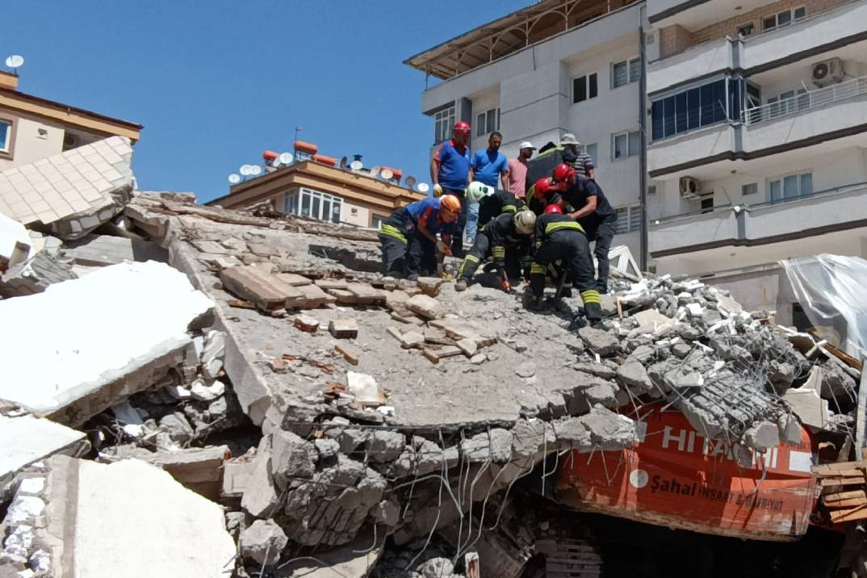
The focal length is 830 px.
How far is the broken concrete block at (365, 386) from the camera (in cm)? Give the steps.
Edge pixels: (347, 389), (381, 389)
Actual size: about 24.5 cm
Apparent size = 381 - 347 = 34 px
Depth = focal length * actual size / apparent size = 830 * 24.5 / 34 = 598.1 cm
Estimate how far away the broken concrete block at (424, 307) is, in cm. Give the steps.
Edge pixels: (409, 298), (442, 316)
Actual size: about 35.6 cm
Apparent size = sqrt((442 - 409)^2 + (316 - 298)^2) = 38 px
Depth = focal length * actual size / apparent size = 830 * 35.6 / 38 = 777.6 cm
